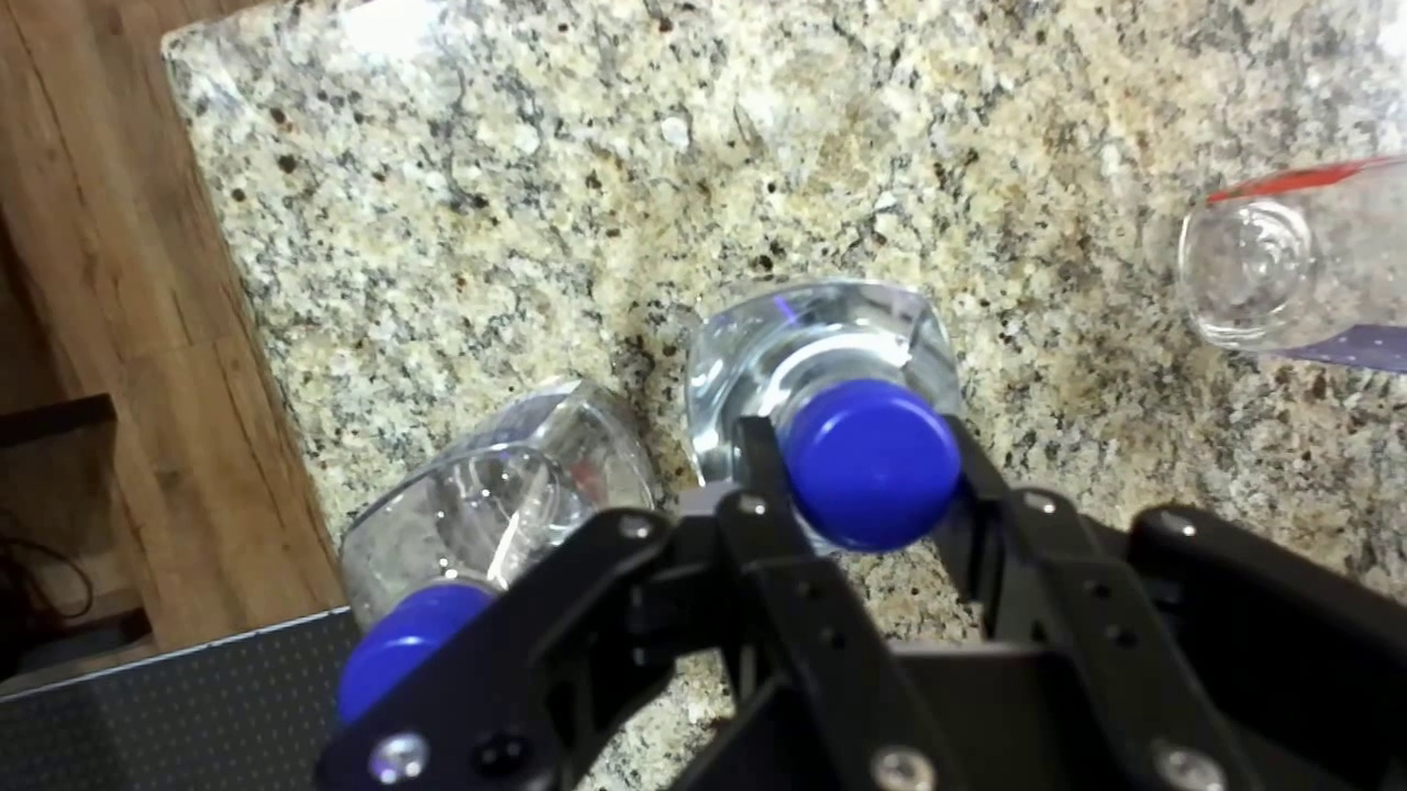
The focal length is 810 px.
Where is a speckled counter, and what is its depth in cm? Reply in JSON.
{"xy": [494, 187], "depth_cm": 30.2}
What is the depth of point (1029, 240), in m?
0.312
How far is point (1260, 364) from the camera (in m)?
0.322
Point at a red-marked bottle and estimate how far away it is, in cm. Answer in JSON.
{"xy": [1330, 258], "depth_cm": 23.4}
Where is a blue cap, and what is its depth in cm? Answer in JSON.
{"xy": [874, 467], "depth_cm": 14.1}
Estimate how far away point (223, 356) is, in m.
1.148
